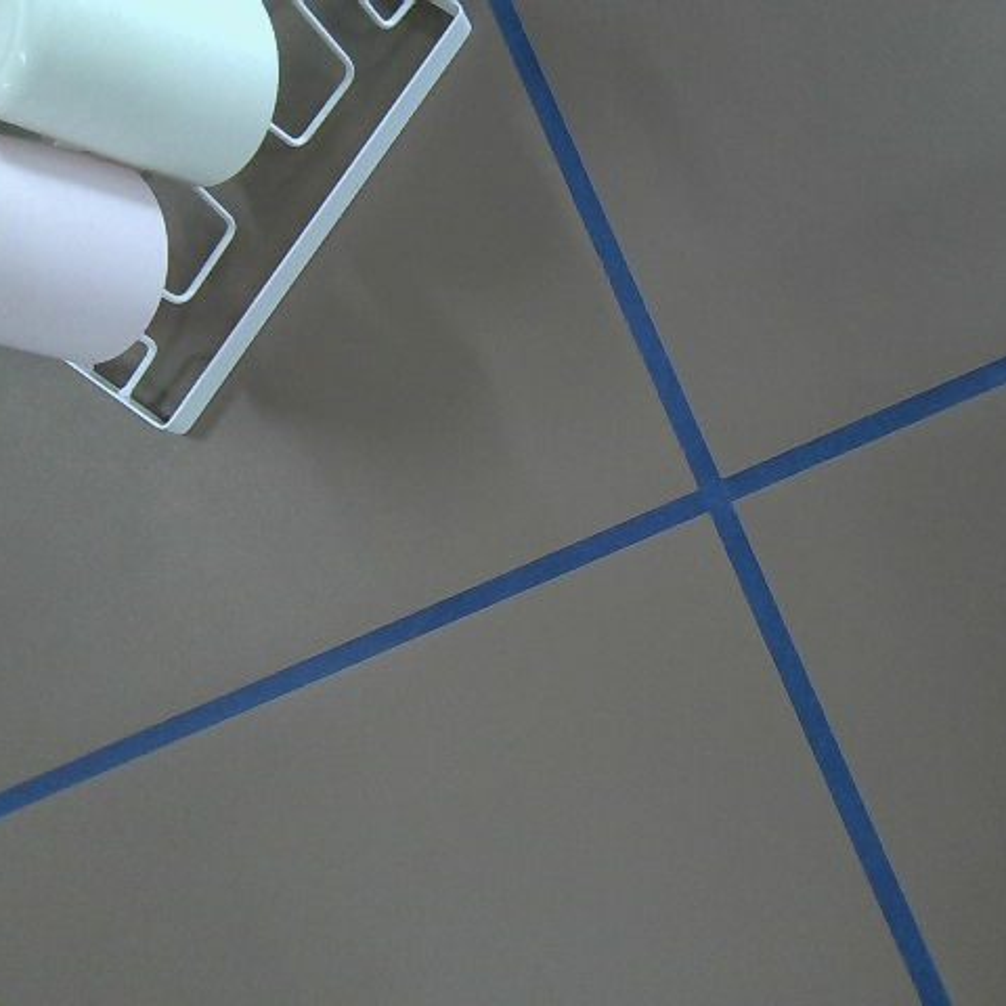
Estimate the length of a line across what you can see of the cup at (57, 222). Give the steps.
Physical size ≈ 6.8 cm
Endpoints: (34, 350), (70, 152)
Size in the image = √((70 - 34)² + (350 - 152)²) = 201 px
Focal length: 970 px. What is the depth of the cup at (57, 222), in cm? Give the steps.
Depth = focal length × physical size / size in the image = 970 × 6.8 / 201 = 32.8 cm
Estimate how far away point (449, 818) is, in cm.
39.7
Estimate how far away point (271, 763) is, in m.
0.410
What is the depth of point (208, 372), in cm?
42.3
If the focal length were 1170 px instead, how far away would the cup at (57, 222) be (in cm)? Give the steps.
Depth = focal length × physical size / size in the image = 1170 × 6.8 / 201 = 39.6 cm
